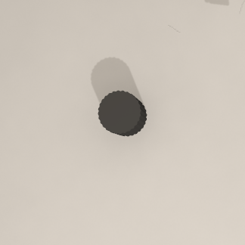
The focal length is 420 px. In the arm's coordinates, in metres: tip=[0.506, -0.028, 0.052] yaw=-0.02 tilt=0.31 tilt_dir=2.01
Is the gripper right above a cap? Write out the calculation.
Cap: pixel (122, 113)
Spot straight below the gripper: (182, 197)
Offset right in the image ≈ -0.031 m
Offset up in the image ≈ 0.046 m
Image right, in the arm's axes = (cos(yaw), sin(yaw)) = (cos(-0.02), sin(-0.02)) = (1.000, -0.020)
Image up, in the arm's axes = (-sin(yaw), cos(yaw)) = (0.020, 1.000)
Move = offset right × image right + offset up × image up = -0.031 × (1.000, -0.020) + 0.046 × (0.020, 1.000) = (-0.030, 0.047) m
Target = tip + move = (0.506, -0.028) + (-0.030, 0.047) = (0.476, 0.019) m
Length of the move = √((-0.030)² + 0.047²) = 0.056 m
Lined up (within 0.02 m)? 0.056 ≥ 0.02, so no
